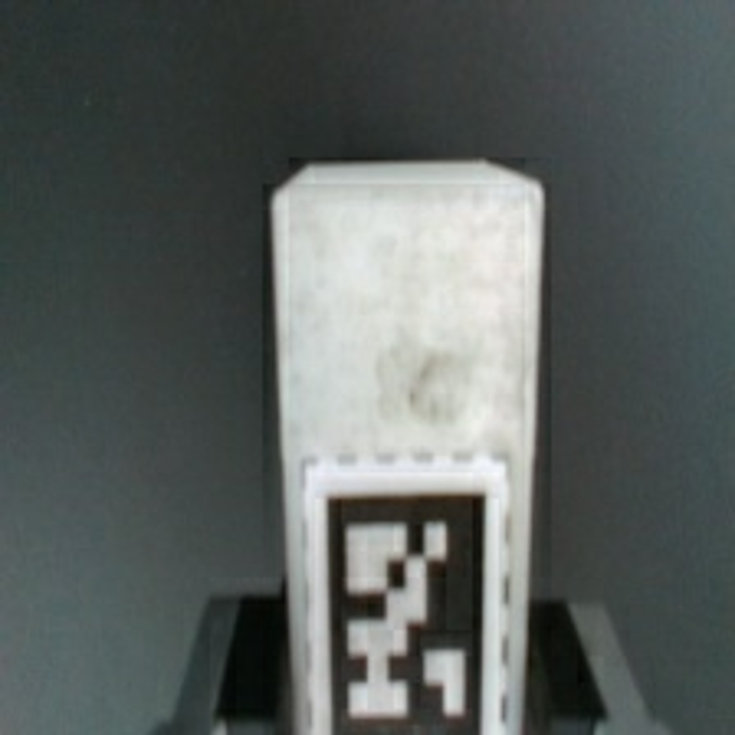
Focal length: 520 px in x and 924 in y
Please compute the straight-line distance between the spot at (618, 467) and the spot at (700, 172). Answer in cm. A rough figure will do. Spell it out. Three centimetres.
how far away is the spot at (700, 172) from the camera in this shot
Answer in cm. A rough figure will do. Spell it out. Nine centimetres.
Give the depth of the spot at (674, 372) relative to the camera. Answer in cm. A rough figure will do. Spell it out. Ten centimetres.
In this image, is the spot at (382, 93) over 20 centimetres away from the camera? No.
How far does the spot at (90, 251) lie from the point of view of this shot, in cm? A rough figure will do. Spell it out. Ten centimetres.
